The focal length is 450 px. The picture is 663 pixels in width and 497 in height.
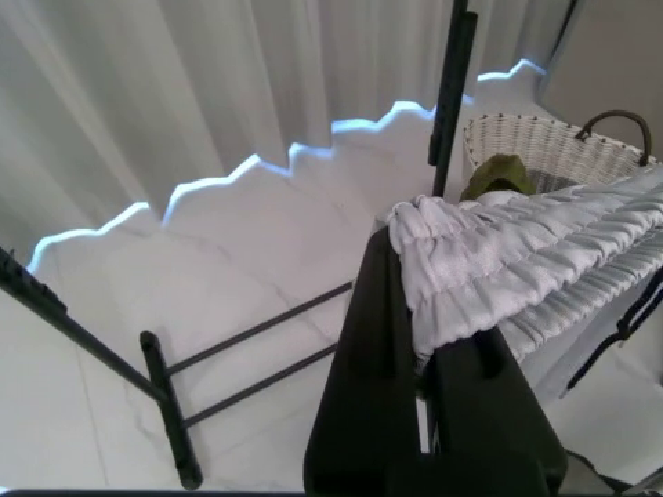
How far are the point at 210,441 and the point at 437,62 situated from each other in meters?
1.344

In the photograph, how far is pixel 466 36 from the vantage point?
671 millimetres

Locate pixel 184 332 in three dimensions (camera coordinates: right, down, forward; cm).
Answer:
(-38.7, 22.3, 122.7)

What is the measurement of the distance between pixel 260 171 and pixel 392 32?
62.3 centimetres

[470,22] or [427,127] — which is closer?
[470,22]

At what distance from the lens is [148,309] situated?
1.274 metres

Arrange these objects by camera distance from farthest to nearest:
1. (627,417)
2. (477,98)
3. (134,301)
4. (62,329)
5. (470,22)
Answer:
(477,98) → (134,301) → (627,417) → (62,329) → (470,22)

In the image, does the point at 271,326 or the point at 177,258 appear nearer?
the point at 271,326

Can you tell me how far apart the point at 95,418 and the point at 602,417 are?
120.9 centimetres

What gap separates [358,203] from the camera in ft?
4.750

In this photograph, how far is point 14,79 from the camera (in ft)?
3.491

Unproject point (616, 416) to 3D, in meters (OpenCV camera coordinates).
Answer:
(0.683, 0.402, 1.011)

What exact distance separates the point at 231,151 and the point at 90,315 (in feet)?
2.071

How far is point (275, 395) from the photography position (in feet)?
3.615

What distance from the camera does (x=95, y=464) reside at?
1.048 m

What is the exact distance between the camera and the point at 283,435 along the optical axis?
3.438ft

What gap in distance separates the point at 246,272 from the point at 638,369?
3.532ft

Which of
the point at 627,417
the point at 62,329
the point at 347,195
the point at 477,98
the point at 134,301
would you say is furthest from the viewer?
the point at 477,98

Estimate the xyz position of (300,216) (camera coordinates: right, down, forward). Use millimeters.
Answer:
(-92, -102, 1431)

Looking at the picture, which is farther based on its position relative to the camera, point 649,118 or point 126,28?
point 649,118

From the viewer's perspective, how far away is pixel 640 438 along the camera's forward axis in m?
0.980

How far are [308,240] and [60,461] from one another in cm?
80.8

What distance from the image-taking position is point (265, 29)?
1.202 meters
